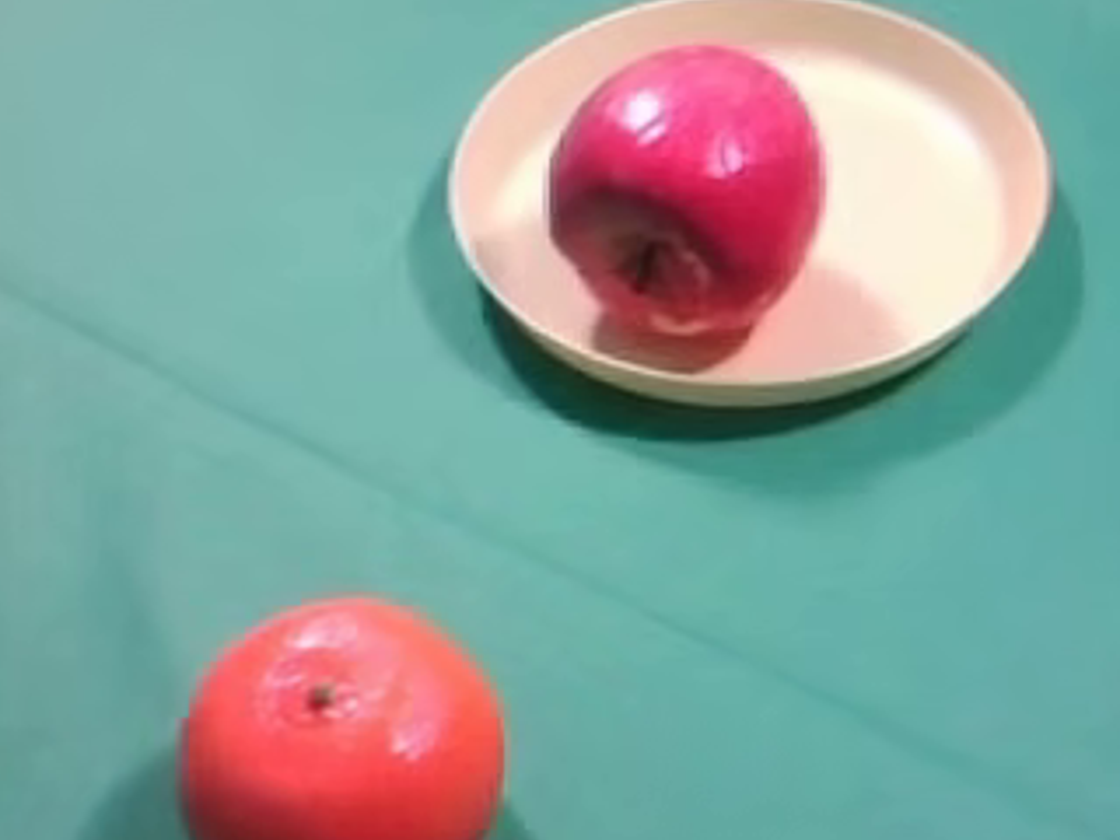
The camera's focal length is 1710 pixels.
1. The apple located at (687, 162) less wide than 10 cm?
yes
